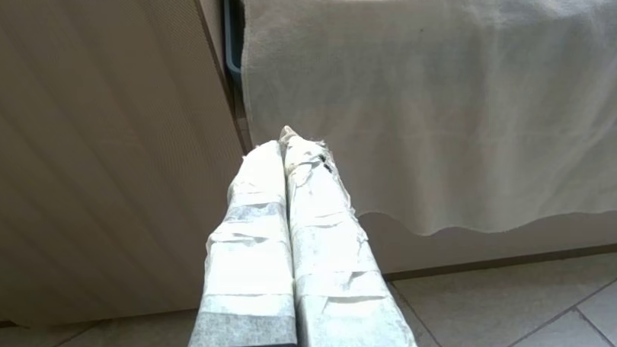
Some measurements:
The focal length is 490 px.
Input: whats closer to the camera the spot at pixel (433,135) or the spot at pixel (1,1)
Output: I'd say the spot at pixel (1,1).
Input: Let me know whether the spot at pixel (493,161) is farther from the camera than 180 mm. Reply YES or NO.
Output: YES
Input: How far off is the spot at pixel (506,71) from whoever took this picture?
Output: Somewhere near 378 mm.
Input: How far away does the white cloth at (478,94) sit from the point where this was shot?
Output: Estimated at 389 mm.
